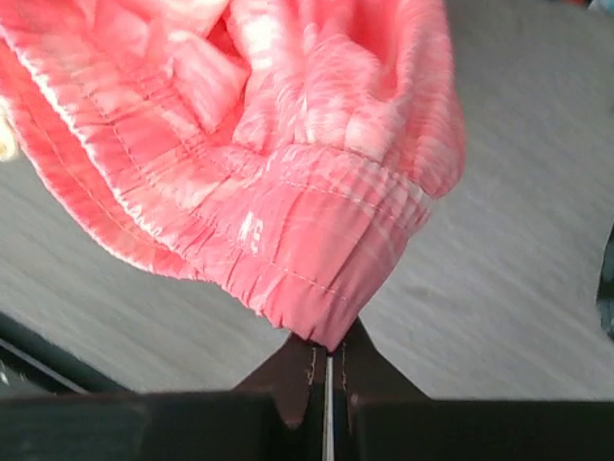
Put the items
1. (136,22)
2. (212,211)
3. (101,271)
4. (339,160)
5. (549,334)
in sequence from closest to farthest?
(339,160)
(212,211)
(136,22)
(549,334)
(101,271)

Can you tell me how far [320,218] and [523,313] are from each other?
0.175 meters

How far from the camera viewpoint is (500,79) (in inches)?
8.63

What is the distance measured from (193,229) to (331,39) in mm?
68

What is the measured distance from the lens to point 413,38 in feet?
0.464

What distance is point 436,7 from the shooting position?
0.476 feet

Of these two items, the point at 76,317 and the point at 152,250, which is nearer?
the point at 152,250

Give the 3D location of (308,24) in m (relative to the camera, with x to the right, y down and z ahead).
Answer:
(0.001, -0.064, 0.163)

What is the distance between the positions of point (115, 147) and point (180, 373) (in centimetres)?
17.1

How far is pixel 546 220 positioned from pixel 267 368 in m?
0.187

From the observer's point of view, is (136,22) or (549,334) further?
(549,334)

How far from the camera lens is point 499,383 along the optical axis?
0.265 metres

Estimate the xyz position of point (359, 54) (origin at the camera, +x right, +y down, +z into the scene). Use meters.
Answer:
(0.014, -0.048, 0.142)

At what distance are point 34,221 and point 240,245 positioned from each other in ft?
0.617

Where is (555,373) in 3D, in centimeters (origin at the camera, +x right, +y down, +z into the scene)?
(13.2, 7.6, 25.9)

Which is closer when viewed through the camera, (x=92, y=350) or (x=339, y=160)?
(x=339, y=160)

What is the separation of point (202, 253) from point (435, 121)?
7.1 centimetres

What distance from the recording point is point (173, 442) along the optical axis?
0.104 ft

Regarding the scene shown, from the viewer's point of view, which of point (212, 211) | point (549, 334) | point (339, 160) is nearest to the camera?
point (339, 160)

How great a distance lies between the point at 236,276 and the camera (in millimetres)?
127

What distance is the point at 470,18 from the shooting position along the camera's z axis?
21.4 centimetres

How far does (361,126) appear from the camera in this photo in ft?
0.412

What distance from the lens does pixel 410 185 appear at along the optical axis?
124 mm
